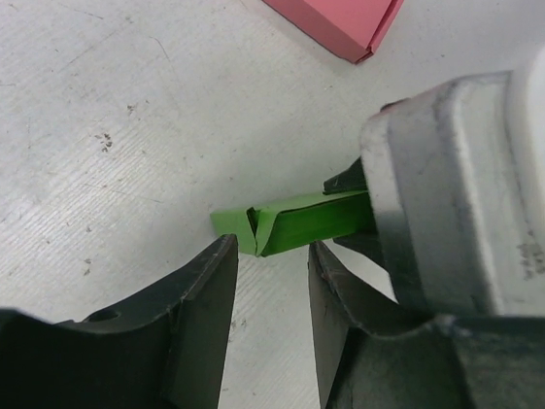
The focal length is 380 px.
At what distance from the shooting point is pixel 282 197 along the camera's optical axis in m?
0.279

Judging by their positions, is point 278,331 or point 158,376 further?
point 278,331

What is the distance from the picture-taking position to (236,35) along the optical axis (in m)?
0.270

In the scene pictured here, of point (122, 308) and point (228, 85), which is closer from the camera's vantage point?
point (122, 308)

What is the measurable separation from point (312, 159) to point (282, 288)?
0.097 meters

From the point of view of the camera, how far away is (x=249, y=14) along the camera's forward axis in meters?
0.273

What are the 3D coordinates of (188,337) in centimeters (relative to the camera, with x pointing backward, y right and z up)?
(-8.2, -1.8, -2.8)

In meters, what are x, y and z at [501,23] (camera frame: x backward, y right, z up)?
(-0.348, 0.216, 0.170)

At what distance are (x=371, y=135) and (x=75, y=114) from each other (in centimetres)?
22.3

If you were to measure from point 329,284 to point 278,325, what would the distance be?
0.642ft

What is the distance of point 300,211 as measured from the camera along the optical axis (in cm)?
18.0

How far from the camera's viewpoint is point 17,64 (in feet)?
0.751

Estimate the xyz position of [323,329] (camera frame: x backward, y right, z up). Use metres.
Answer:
(-0.090, 0.012, -0.030)

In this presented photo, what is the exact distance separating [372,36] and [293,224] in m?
0.179

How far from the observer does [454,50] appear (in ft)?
1.082

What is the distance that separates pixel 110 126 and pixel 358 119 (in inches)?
7.12

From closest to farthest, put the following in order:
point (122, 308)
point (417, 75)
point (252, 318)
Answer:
point (122, 308)
point (252, 318)
point (417, 75)

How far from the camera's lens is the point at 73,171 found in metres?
0.238

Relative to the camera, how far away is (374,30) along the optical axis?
276mm

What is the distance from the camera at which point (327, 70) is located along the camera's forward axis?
29.2cm

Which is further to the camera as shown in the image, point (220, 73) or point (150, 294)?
point (220, 73)

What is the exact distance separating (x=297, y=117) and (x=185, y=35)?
9.6 cm

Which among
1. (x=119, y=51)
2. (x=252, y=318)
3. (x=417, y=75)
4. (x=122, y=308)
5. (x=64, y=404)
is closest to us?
(x=64, y=404)
